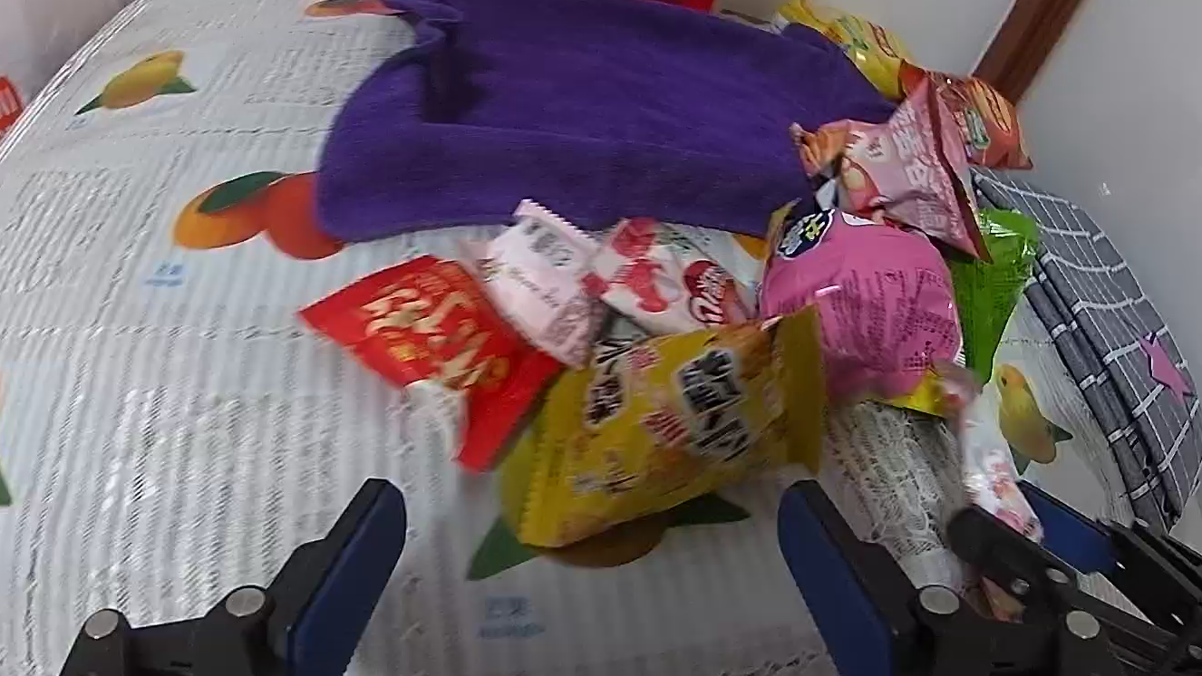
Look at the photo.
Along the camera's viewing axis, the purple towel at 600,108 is 29 cm out.
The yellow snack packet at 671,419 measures 5 cm across.
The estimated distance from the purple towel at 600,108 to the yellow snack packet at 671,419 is 21 cm.
